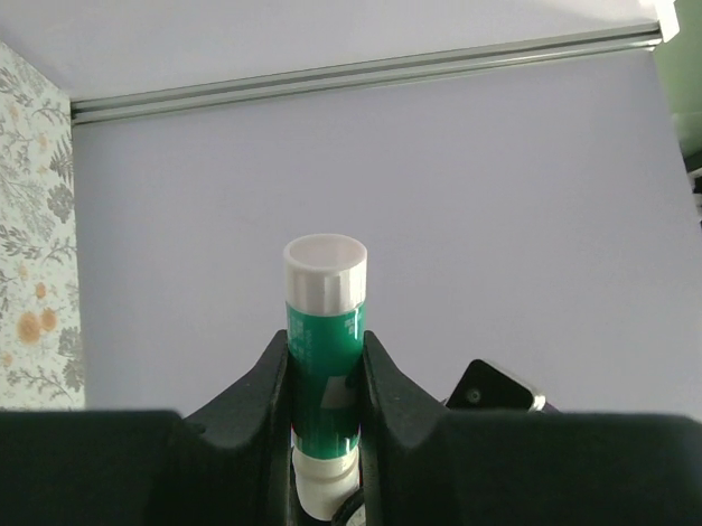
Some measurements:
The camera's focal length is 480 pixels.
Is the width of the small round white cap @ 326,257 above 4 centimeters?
no
